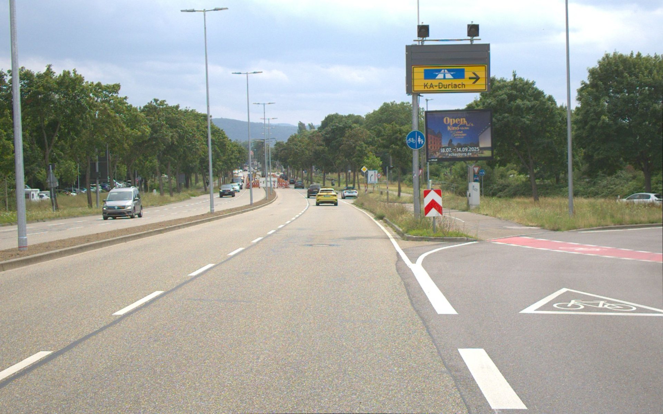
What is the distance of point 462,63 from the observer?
120 feet

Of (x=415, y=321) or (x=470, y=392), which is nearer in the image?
(x=470, y=392)

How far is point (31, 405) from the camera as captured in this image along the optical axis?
321 inches

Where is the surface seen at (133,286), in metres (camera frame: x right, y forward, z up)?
(-2.92, 17.67, -1.24)

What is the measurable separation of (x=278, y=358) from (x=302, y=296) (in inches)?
221

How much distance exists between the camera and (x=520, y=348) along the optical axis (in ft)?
36.5

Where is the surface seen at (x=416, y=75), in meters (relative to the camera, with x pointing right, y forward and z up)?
(2.69, 36.60, 3.92)

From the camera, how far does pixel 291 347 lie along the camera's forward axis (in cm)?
1103

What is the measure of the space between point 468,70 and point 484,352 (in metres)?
26.5

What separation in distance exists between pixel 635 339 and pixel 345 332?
295 centimetres

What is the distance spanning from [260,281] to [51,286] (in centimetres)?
319

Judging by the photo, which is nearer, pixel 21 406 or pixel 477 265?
pixel 21 406

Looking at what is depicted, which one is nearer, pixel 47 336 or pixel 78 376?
pixel 78 376

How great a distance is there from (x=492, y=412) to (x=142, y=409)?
2369 millimetres

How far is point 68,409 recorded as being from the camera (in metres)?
7.96

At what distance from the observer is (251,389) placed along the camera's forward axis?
882 cm

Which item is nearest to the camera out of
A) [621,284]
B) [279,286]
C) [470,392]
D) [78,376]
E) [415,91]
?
[470,392]

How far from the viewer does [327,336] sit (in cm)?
1184

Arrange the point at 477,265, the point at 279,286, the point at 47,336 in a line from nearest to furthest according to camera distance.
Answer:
the point at 47,336 < the point at 279,286 < the point at 477,265

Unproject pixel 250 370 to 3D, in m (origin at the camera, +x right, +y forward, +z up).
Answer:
(-0.65, 9.64, -1.36)

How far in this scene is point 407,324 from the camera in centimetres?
1296

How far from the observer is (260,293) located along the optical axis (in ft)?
54.3

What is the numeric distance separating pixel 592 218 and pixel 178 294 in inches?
1127
